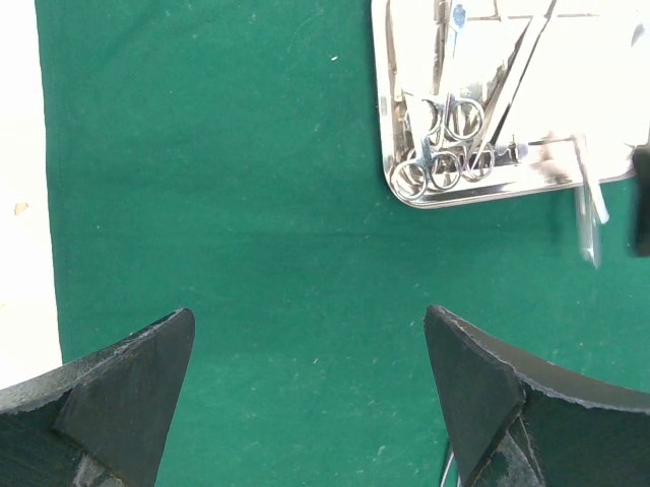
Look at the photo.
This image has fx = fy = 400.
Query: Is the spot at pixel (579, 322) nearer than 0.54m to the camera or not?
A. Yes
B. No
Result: A. Yes
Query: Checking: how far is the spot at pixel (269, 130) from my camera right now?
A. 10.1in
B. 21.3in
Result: A. 10.1in
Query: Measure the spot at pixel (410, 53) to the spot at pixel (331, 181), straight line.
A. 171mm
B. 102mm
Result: B. 102mm
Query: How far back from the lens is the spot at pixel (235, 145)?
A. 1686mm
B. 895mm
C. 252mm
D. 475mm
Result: C. 252mm
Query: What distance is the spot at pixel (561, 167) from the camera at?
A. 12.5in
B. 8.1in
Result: A. 12.5in
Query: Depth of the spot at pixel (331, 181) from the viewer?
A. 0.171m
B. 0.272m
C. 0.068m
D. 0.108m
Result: B. 0.272m
